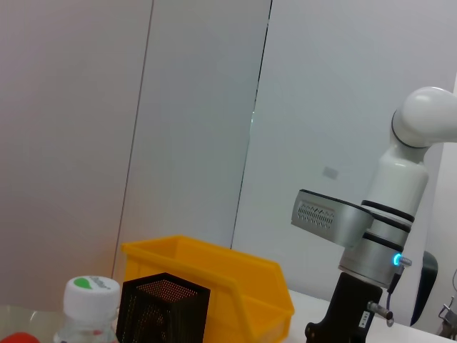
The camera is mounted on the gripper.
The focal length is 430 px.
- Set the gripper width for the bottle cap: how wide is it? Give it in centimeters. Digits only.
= 3.1
